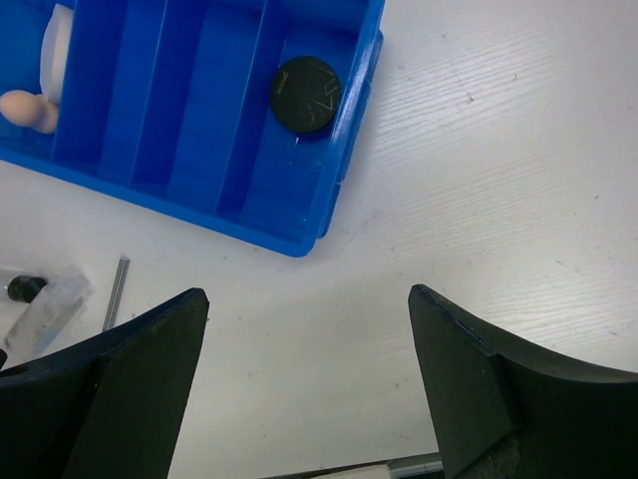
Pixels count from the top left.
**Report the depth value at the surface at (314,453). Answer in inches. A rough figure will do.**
16 in

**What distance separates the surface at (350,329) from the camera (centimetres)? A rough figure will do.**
38 cm

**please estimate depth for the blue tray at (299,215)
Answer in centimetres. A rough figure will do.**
37 cm

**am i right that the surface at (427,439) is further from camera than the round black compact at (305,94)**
Yes

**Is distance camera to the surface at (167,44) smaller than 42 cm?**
Yes

